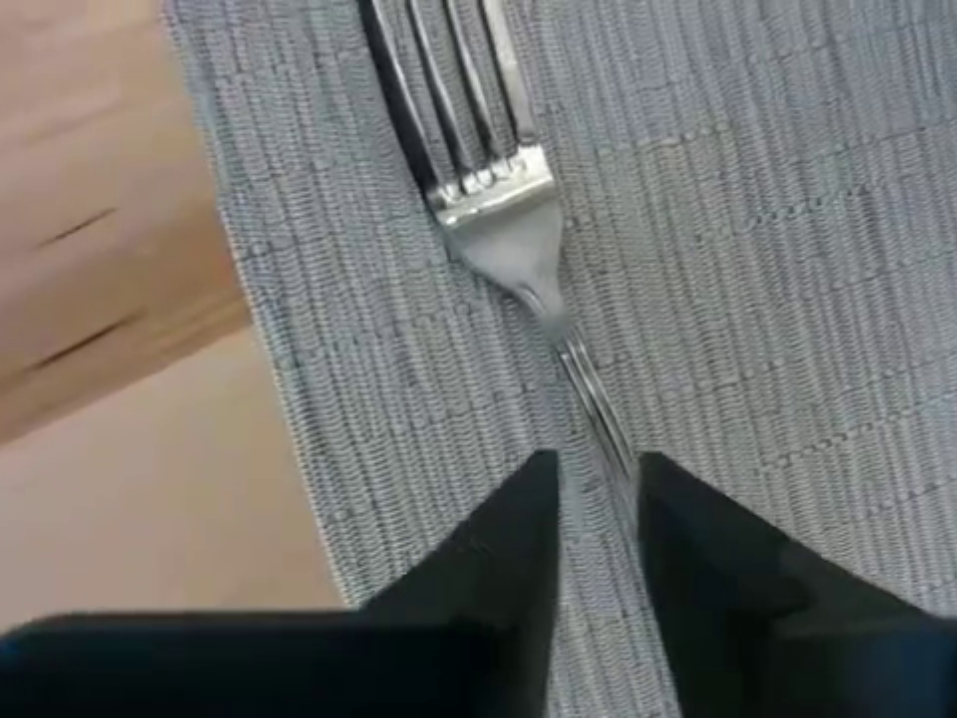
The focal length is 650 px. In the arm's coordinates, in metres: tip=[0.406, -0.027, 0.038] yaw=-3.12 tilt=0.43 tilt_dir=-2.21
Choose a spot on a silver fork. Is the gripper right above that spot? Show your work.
Silver fork: pixel (497, 200)
Going straight down, the gripper lands at: (548, 453)
Offset right in the picture ≈ -0.012 m
Offset up in the picture ≈ 0.053 m
Picture right, in the arm's axes = (cos(yaw), sin(yaw)) = (cos(-3.12), sin(-3.12)) = (-1.000, -0.022)
Picture up, in the arm's axes = (-sin(yaw), cos(yaw)) = (0.022, -1.000)
Move = offset right × picture right + offset up × picture up = -0.012 × (-1.000, -0.022) + 0.053 × (0.022, -1.000) = (0.013, -0.053) m
New position = tip + move = (0.406, -0.027) + (0.013, -0.053) = (0.419, -0.080) m
Distance to move = √(0.013² + (-0.053)²) = 0.055 m
Lined up (within 0.02 m)? 0.055 ≥ 0.02, so no
